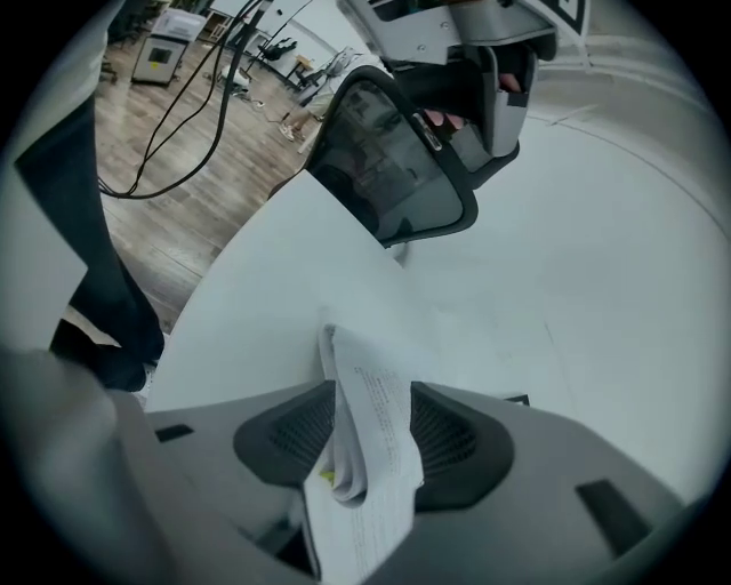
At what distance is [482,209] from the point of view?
72.1 cm

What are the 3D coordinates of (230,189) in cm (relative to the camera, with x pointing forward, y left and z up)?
(88.8, 94.1, 72.9)

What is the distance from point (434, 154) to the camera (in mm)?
308

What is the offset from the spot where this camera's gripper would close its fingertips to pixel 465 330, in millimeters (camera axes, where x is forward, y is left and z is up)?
(414, -331, -64)

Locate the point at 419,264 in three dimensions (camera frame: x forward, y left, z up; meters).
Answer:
(0.825, -0.259, 0.152)

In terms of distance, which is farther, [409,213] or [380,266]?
[409,213]

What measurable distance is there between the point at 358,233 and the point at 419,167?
0.804ft

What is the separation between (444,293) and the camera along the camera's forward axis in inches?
25.53

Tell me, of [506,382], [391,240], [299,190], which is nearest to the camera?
[299,190]

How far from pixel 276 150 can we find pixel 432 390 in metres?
2.16

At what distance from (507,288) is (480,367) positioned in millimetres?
279

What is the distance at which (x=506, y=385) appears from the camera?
361 mm

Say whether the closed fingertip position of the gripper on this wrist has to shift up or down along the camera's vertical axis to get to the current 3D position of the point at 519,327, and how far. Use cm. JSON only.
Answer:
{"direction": "down", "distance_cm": 4.2}

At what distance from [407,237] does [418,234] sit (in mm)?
42

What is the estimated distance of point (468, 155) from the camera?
30.9 centimetres

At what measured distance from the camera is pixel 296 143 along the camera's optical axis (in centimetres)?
157.8

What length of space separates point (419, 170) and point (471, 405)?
479 millimetres

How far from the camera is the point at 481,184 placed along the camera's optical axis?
357mm

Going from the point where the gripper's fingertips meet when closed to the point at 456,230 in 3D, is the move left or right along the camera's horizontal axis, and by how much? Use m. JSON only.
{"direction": "right", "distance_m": 0.264}

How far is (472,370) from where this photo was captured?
44.4 cm

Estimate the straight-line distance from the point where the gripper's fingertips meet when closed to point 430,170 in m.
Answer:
0.46

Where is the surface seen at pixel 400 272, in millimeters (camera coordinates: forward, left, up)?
(444, -86, 59)

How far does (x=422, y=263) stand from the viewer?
81.5 centimetres

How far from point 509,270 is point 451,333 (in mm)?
311

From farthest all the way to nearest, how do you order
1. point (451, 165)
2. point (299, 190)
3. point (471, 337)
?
point (471, 337)
point (451, 165)
point (299, 190)

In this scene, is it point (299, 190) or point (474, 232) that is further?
point (474, 232)
